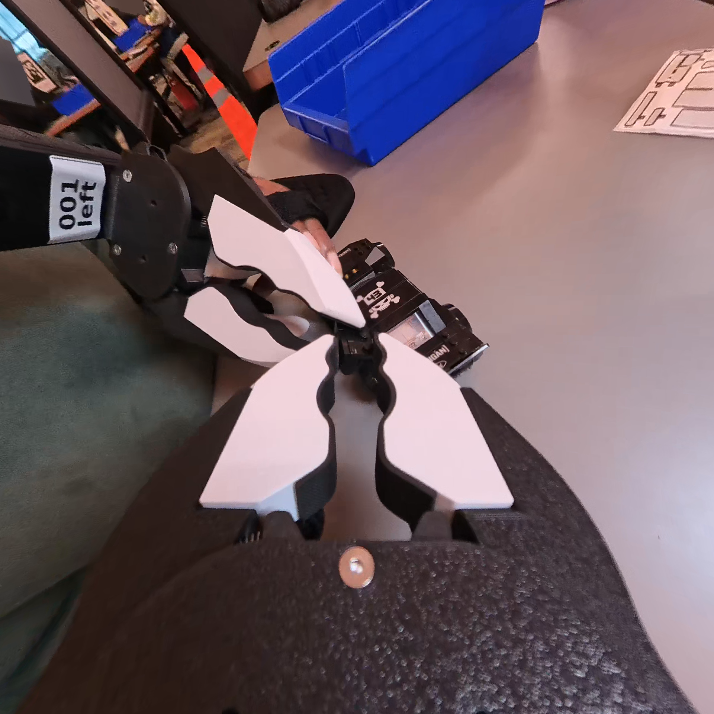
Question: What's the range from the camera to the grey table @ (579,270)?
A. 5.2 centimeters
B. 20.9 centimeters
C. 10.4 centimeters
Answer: B. 20.9 centimeters

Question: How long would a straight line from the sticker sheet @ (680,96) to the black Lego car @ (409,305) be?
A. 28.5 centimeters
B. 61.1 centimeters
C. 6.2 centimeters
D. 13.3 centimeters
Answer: A. 28.5 centimeters

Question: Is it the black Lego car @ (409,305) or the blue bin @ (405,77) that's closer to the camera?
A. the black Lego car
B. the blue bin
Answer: A. the black Lego car

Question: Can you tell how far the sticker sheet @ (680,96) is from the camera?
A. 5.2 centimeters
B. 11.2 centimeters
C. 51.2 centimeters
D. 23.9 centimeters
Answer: D. 23.9 centimeters

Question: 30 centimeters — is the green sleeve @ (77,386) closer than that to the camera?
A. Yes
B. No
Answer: A. Yes

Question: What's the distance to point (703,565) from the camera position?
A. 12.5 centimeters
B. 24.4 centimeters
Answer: A. 12.5 centimeters

